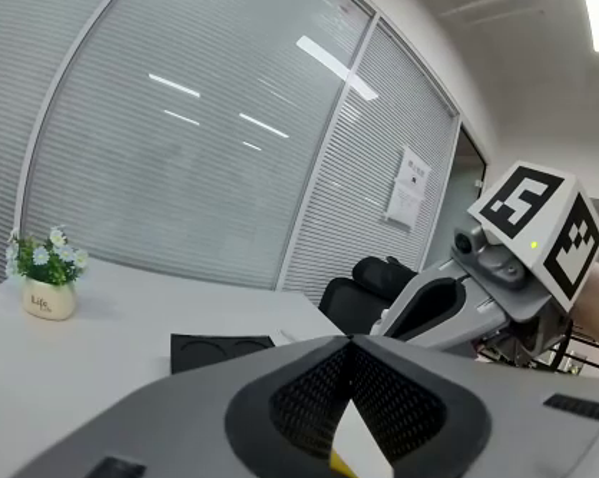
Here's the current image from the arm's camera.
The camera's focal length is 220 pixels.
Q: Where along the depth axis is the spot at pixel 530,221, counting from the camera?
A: Close to 8 cm.
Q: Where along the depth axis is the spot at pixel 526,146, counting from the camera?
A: Close to 152 cm.
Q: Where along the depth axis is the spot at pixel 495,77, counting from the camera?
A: Close to 156 cm.
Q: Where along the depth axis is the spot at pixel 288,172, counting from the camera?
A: Close to 96 cm.
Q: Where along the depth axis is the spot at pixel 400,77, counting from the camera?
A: Close to 108 cm.
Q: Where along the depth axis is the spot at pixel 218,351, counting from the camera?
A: Close to 38 cm.
